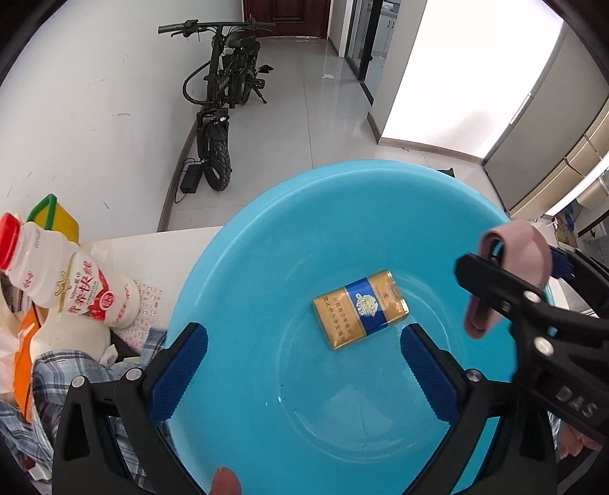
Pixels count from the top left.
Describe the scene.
A large blue basin holds a small gold packet with a blue band, with black gripper parts around it. To the left are a white bottle with a red cap and some plaid cloth. Behind, a black bike stands against a white wall in a tiled hallway that leads to a dark reddish-brown door.
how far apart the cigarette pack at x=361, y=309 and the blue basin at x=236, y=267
Roughly 13.0 centimeters.
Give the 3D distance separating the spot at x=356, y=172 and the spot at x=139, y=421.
Roughly 18.2 centimeters.
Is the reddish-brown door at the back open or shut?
Shut
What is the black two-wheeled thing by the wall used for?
Riding from place to place
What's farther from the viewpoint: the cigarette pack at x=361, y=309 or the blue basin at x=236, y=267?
The cigarette pack.
